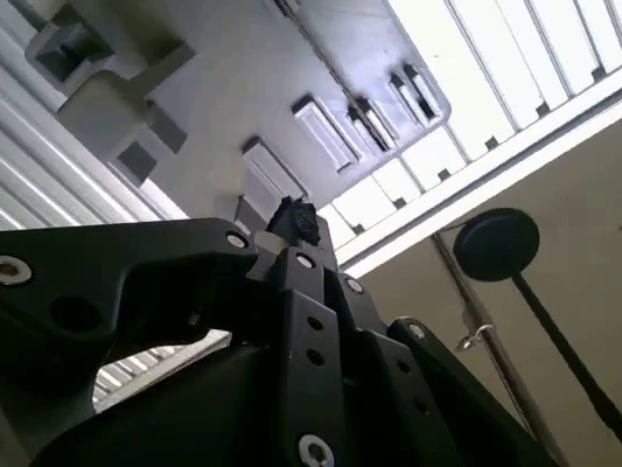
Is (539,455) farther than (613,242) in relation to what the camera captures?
No

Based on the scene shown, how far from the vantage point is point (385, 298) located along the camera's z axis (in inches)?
56.45

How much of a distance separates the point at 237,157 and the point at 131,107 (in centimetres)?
15.3

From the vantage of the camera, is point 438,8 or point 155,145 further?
point 155,145

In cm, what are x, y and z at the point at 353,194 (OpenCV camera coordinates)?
(3.3, -3.1, 36.8)

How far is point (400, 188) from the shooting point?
0.366 metres

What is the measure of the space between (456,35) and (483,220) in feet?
3.368

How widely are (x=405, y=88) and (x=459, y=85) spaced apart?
55mm

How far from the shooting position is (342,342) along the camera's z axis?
0.105 metres

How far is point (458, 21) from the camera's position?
30.7 centimetres

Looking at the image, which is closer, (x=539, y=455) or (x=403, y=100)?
(x=539, y=455)

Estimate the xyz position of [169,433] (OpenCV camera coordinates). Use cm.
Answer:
(-1.9, 2.8, 6.2)

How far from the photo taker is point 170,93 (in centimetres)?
31.5

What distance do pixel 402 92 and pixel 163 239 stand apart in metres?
0.239

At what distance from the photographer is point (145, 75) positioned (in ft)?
0.716

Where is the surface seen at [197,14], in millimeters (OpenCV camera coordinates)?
(-72, -139, 292)

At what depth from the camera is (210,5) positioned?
0.289 meters

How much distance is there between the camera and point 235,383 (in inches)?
3.00

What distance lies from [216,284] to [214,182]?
0.257 metres

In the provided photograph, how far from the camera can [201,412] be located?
6.8cm

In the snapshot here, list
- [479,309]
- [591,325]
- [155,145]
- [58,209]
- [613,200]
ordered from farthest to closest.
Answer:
[591,325] > [613,200] > [479,309] > [58,209] > [155,145]

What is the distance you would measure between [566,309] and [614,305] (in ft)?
0.453

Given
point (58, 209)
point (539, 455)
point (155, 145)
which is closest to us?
point (539, 455)
